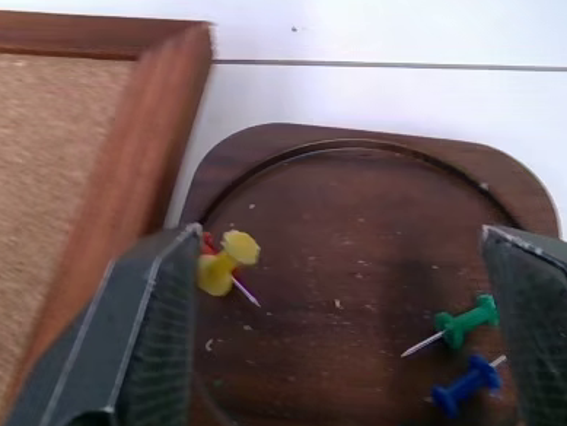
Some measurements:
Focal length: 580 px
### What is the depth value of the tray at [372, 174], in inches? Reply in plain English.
Its depth is about 5.9in.

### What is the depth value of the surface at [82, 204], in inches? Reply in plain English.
Its depth is about 5.6in.

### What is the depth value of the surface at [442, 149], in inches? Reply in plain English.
Its depth is about 6.1in.

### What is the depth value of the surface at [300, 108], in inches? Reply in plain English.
Its depth is about 6.8in.

